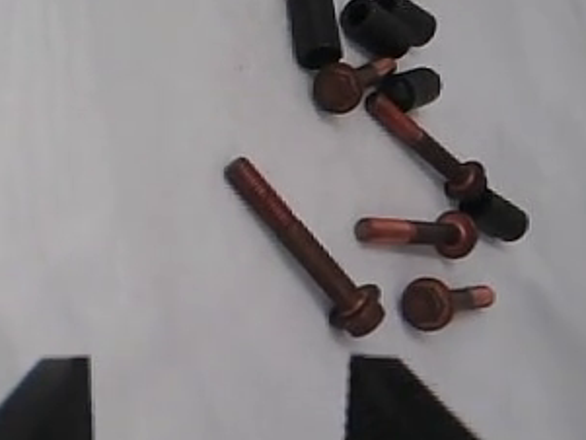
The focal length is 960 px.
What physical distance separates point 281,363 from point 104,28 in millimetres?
116

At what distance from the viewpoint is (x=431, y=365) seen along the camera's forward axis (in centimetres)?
37.0

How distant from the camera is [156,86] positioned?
296mm

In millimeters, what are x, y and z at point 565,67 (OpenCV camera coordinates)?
(179, -102, 653)

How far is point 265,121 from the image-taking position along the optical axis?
33.9cm

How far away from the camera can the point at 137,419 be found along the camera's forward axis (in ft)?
0.795

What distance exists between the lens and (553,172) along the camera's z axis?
56.0cm

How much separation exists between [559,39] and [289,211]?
411 mm

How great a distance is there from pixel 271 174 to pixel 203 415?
9.9 centimetres

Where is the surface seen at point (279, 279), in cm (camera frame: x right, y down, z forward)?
(-0.5, 1.9, 31.2)

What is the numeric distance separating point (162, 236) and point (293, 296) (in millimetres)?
59

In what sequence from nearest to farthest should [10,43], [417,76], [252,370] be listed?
[10,43], [252,370], [417,76]

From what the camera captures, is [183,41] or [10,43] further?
[183,41]

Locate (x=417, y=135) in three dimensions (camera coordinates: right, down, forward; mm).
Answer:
(51, -35, 402)

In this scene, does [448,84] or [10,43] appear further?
[448,84]

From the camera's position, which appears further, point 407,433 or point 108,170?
point 108,170

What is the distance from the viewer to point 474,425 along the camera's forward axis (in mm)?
380

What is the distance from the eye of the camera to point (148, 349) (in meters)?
0.254

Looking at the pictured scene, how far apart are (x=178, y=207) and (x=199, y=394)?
5.6 cm

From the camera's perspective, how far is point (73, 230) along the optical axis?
24.6 centimetres

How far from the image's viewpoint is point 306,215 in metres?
0.338

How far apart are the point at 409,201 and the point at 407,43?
76 mm

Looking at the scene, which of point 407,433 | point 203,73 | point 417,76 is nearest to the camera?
point 407,433
